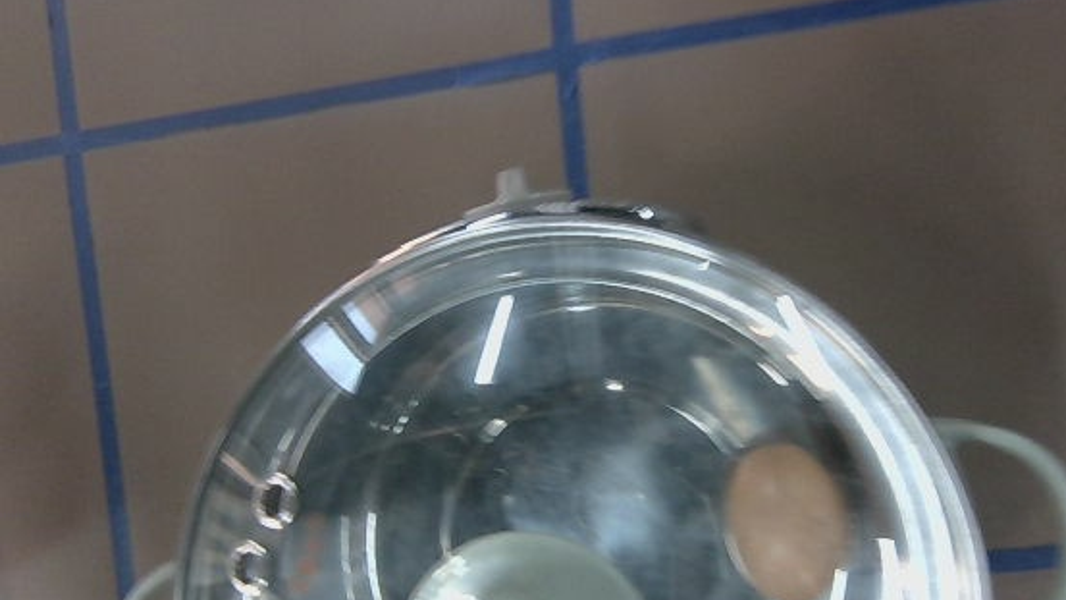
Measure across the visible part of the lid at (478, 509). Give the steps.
Real span ~ 23.8 cm
Edges: (196, 508), (969, 513)
Span in the image = sqrt((969 - 196)**2 + (513 - 508)**2) = 773 px
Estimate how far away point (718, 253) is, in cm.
25.7
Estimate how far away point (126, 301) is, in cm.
42.0
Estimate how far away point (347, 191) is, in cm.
40.2
